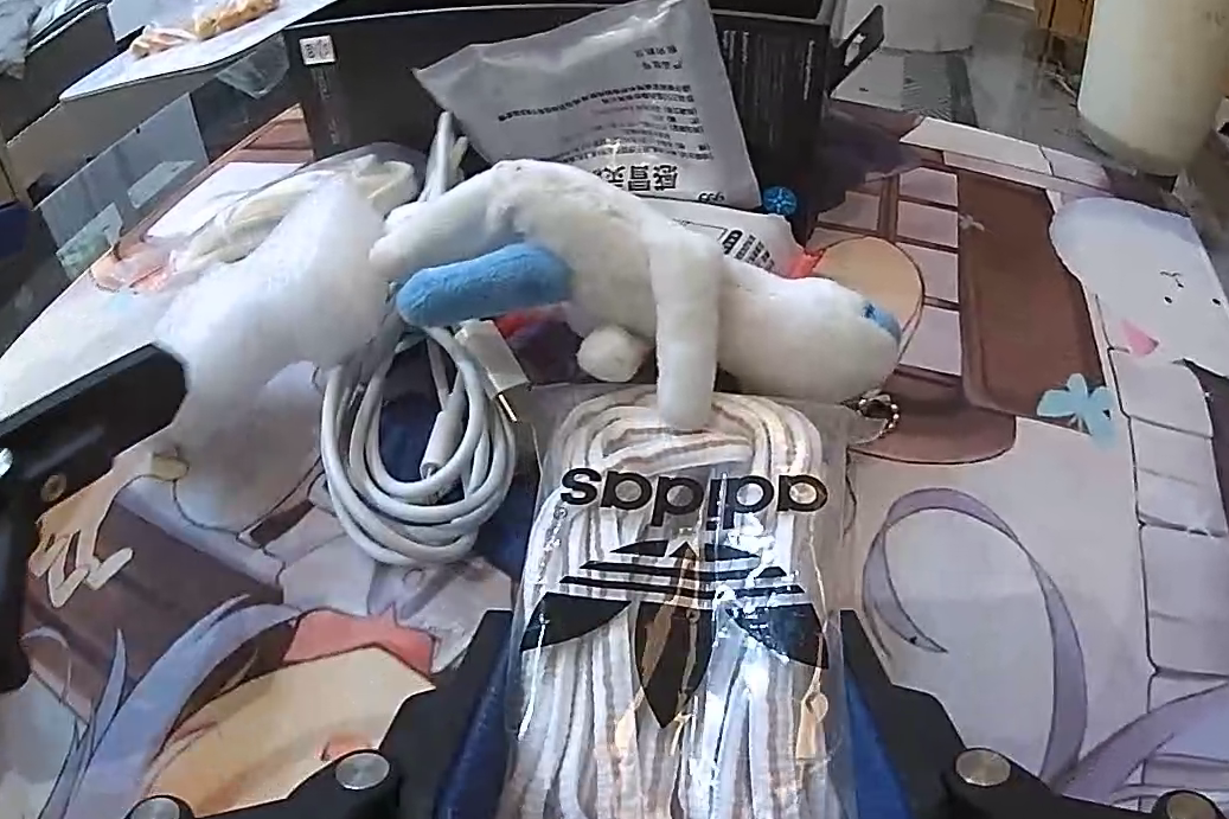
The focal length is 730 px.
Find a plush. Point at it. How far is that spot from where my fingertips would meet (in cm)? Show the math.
Where the fingertips would meet: pixel (676, 654), depth ≈ 12.9 cm
Plush: pixel (645, 276), depth ≈ 12.9 cm
Ahead = object depth - fingertip depth = 12.9 - 12.9 = 0.0 cm
Right of the fingertips ≈ -0.6 cm
Down from the fingertips ≈ -6.8 cm
Distance = √(ahead² + right² + down²) = √(0.0² + (-0.6)² + (-6.8)²) = 6.8 cm
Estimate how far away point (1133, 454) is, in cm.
16.1
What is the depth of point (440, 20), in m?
0.17
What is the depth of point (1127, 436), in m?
0.17
